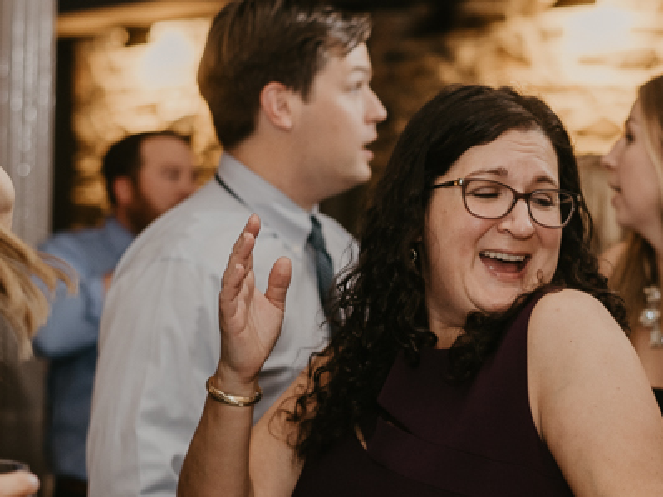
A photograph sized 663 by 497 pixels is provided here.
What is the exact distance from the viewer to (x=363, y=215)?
1835mm

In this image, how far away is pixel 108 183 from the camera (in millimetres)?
4232

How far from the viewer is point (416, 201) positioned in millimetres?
1673

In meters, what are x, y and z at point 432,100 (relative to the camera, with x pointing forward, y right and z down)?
(1.75, 0.16, -0.24)

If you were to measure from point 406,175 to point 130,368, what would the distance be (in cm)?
60

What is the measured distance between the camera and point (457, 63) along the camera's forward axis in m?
5.83

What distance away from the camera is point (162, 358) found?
1.88m

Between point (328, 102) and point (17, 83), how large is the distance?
5.90ft

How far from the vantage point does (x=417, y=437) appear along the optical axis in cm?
146

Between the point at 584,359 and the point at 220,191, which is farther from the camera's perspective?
the point at 220,191

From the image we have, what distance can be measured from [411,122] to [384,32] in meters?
4.42

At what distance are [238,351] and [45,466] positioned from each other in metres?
2.33

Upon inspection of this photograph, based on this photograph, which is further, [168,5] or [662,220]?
[168,5]

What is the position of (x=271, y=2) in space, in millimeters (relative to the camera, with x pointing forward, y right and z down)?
(2241, -118, -497)

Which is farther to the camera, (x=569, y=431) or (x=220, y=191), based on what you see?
(x=220, y=191)

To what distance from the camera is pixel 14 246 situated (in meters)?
1.34

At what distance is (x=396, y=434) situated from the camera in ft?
4.90

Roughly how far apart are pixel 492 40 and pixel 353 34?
3.59m

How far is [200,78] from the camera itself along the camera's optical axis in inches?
93.0

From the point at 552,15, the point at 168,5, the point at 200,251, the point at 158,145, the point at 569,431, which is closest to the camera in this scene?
the point at 569,431

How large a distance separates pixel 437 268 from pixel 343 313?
460 mm

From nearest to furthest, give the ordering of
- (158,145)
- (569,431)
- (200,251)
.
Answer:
(569,431) → (200,251) → (158,145)

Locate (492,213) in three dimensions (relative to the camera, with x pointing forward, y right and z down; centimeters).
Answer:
(160, 24, -5)
